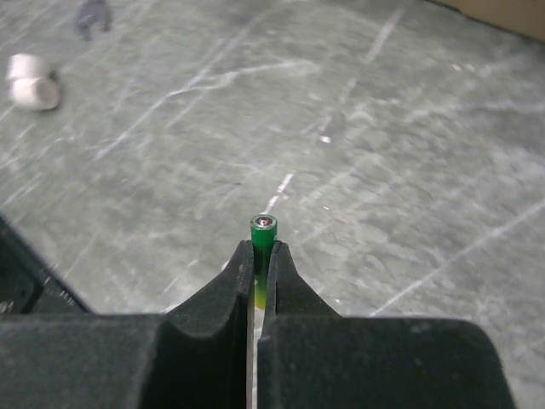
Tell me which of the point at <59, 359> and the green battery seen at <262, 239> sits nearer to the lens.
the point at <59, 359>

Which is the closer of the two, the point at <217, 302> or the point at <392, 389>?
the point at <392, 389>

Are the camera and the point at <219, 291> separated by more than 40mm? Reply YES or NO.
YES

